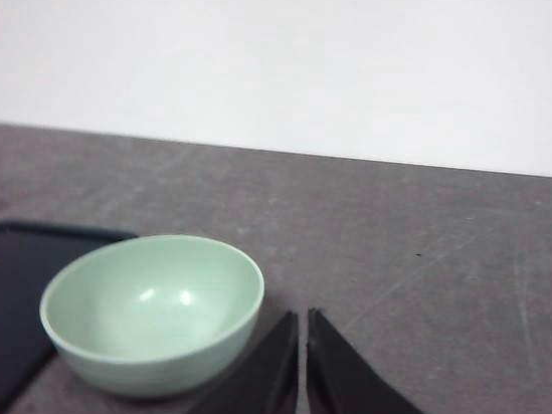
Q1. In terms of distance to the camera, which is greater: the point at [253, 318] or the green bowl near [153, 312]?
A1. That would be the green bowl near [153, 312].

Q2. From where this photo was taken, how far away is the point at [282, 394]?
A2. That's 3.3 inches.

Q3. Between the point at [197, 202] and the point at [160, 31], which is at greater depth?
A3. The point at [160, 31], it's more distant.

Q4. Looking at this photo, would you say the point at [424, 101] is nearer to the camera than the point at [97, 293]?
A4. no

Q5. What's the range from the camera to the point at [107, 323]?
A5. Roughly 13.6 inches.

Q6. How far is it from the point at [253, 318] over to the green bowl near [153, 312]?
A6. Roughly 4.6 inches.

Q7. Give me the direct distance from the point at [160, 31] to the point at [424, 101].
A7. Around 16.0 inches.

